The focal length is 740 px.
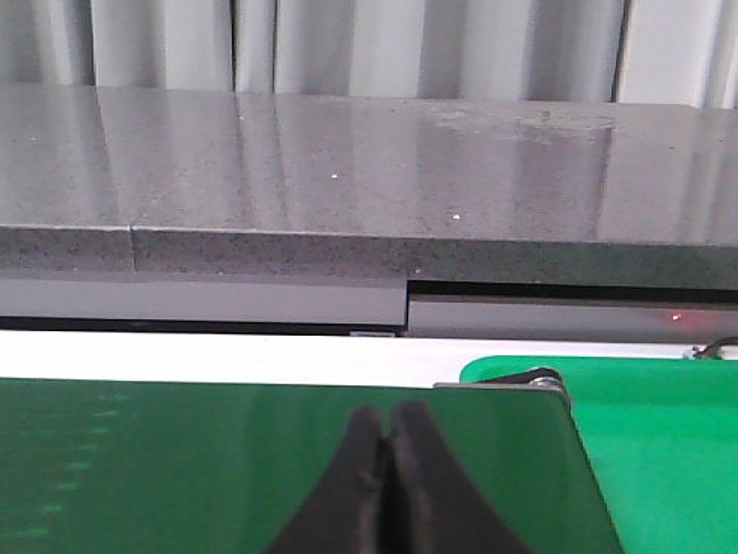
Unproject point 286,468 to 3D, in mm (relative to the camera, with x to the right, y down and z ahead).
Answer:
(-40, 94, 367)

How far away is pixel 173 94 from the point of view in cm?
112.0

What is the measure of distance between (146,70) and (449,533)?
3.984 feet

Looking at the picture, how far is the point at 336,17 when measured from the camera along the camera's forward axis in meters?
1.141

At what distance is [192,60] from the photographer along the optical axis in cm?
114.3

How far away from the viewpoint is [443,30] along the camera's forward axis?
113.9cm

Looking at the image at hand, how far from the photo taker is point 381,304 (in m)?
0.629

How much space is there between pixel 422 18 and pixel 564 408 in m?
0.821

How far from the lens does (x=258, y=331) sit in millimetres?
643

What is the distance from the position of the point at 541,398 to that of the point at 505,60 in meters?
0.834

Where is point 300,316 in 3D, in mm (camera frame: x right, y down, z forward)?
(-58, 34, 636)

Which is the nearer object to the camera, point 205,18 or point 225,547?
point 225,547

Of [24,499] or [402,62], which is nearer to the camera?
[24,499]

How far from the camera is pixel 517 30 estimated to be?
3.673 ft

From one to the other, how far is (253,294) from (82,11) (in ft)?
2.457

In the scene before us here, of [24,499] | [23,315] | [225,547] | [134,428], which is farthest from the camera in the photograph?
[23,315]

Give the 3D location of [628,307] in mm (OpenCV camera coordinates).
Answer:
(219, 26, 622)

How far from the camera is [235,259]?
0.601 m

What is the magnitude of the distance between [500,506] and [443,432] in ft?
0.194

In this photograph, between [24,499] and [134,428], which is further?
[134,428]

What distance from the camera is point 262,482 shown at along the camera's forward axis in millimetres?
357

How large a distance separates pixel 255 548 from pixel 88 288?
36.7cm

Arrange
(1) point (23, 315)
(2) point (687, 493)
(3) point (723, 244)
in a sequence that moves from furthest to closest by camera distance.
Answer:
(1) point (23, 315) > (3) point (723, 244) > (2) point (687, 493)
